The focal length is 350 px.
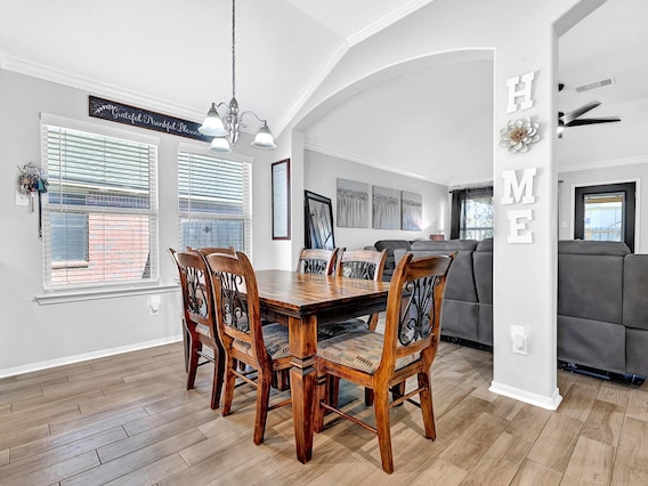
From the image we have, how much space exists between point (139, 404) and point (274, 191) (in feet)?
9.05

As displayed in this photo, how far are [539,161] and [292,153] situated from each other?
267 centimetres

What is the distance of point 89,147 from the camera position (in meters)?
3.06

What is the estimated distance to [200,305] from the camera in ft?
7.47

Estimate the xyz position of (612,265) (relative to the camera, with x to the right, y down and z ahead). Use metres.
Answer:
(2.06, 0.16, 2.48)

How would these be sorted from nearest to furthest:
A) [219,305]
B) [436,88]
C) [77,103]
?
[219,305] → [77,103] → [436,88]

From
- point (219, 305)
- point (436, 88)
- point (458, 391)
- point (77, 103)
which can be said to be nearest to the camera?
point (219, 305)

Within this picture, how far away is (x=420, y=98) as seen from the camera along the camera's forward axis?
4680 mm

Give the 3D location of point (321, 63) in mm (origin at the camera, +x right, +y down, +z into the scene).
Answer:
(-29, -1815, 3490)

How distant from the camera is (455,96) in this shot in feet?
15.4

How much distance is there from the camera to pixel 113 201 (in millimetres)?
3200

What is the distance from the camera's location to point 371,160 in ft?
19.1

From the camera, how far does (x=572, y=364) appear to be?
9.35 feet

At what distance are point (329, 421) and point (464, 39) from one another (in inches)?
109

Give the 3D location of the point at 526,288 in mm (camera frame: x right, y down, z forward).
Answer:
(1324, 295, 2264)

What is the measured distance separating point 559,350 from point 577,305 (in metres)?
0.41

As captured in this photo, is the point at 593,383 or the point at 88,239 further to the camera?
the point at 88,239

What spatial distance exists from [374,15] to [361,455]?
319 cm

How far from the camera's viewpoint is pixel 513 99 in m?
2.31

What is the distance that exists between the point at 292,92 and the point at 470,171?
4967 mm

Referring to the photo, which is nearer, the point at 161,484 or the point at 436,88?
the point at 161,484

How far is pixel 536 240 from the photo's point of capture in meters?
2.21

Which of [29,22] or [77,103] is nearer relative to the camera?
[29,22]
